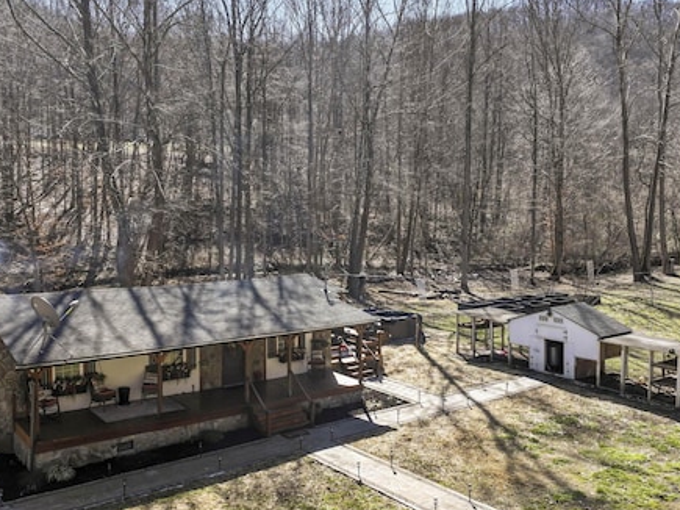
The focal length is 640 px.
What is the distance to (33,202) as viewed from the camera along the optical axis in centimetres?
3027

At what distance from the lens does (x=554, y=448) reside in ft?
43.8

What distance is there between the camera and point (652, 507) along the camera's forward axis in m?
10.7

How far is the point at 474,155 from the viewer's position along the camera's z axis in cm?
4238

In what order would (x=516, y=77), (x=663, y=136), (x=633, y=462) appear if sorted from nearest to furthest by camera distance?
(x=633, y=462), (x=663, y=136), (x=516, y=77)

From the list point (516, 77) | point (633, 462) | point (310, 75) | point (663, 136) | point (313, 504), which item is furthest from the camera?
point (516, 77)

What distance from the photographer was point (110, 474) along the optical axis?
1149 centimetres

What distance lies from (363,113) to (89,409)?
60.8 feet

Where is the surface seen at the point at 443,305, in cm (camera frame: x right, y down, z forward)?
(438, 218, 2749)

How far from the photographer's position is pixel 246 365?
14.2 metres

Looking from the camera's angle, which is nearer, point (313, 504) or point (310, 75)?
point (313, 504)

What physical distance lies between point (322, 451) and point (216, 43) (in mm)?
23068

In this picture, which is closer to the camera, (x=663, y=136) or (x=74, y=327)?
(x=74, y=327)

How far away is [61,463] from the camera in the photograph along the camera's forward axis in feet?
37.9

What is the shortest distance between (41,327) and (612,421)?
1264 cm

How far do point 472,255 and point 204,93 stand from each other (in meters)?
20.5

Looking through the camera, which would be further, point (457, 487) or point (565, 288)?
point (565, 288)

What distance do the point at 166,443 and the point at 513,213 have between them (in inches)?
1316

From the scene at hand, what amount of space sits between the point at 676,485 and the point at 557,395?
5510 mm

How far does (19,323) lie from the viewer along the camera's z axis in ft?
39.4

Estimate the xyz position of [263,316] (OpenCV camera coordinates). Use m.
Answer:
(-1.80, 1.44, 14.79)

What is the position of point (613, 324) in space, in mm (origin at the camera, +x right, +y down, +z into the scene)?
(7776, 1987, 18616)

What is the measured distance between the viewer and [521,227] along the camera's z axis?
40.8 m
